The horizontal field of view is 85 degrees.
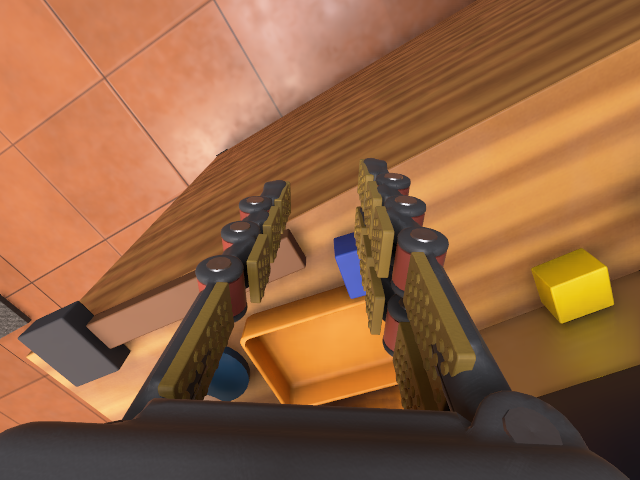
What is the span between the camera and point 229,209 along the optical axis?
18.08 inches

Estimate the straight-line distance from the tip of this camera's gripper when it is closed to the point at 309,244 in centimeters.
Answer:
15.6

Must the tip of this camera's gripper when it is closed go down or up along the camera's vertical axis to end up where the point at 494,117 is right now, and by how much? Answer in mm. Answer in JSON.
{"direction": "up", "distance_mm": 82}

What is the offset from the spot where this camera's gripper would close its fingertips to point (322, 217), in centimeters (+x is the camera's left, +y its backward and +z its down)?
(-0.1, -14.1, -0.8)

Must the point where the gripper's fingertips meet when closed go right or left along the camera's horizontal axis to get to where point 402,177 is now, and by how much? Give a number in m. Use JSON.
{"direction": "right", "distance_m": 0.034}

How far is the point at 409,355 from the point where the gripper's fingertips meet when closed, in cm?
8.7

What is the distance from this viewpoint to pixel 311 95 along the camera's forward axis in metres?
1.050

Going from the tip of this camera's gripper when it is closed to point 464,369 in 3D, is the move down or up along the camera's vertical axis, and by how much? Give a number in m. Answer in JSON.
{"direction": "down", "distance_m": 0.037}

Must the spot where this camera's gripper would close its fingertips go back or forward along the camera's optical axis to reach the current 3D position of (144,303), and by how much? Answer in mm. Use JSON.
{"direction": "forward", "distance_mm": 164}

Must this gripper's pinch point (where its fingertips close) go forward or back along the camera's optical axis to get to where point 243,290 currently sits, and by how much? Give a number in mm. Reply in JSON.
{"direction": "back", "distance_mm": 54}

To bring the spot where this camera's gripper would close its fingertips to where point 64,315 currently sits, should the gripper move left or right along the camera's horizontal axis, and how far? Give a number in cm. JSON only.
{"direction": "left", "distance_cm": 24.6}

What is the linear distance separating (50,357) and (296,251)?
0.279m

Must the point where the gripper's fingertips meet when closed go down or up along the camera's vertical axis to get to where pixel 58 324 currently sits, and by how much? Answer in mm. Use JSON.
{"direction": "down", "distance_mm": 93}

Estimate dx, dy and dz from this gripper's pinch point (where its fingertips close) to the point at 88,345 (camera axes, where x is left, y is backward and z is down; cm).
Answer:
(23.1, -17.6, 11.7)

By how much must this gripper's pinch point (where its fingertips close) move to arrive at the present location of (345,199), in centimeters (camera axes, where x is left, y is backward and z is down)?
(-2.1, -13.3, -2.3)

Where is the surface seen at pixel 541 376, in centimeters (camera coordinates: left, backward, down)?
(-19.4, -30.5, 12.0)

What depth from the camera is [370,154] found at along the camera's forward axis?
34.4 cm

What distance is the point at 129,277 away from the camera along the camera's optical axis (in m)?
0.440

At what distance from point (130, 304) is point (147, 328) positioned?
1.18 inches

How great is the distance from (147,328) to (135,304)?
0.030m
